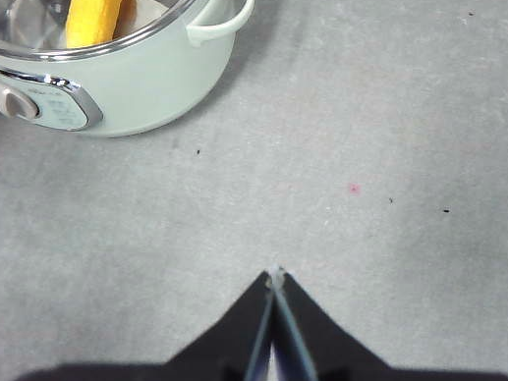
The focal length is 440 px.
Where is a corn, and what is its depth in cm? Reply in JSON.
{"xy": [94, 0], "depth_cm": 40.0}
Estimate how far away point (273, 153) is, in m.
0.45
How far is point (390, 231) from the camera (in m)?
0.42
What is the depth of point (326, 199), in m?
0.43
